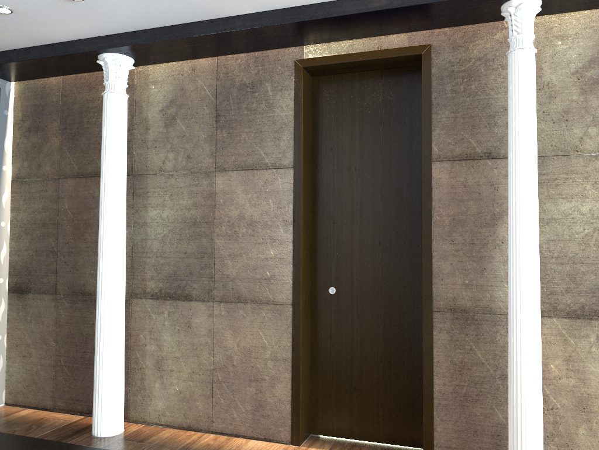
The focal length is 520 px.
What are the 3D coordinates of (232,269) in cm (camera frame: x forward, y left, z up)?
(395, 51, -34)

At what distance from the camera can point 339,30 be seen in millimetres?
3521

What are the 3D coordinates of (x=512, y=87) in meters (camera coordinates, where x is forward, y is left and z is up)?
(3.10, -1.27, 0.82)

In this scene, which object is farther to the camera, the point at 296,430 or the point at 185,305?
the point at 185,305

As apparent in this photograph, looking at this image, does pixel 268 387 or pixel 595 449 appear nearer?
pixel 595 449

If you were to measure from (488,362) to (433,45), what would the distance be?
83.7 inches

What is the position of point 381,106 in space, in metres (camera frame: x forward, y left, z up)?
(3.86, -0.61, 0.88)

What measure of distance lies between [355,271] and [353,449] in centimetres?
126

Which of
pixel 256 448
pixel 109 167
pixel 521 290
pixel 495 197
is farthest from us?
pixel 109 167

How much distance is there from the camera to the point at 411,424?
3.70 meters

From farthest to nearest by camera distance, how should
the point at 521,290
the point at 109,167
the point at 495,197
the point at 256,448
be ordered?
the point at 109,167 > the point at 256,448 > the point at 495,197 > the point at 521,290

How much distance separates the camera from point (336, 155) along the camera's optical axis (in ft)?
13.0

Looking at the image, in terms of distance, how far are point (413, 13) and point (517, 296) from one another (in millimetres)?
1845

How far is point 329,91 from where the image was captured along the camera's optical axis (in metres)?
4.00

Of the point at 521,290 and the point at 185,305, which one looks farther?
the point at 185,305

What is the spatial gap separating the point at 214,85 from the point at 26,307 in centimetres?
257

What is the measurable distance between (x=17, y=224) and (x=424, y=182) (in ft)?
11.7

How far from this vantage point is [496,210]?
3.35m

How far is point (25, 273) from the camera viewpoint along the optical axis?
4.60 m

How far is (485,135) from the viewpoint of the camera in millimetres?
3394

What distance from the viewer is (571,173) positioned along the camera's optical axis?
322 centimetres

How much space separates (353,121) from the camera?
3929 millimetres

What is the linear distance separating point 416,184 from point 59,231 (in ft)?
9.96
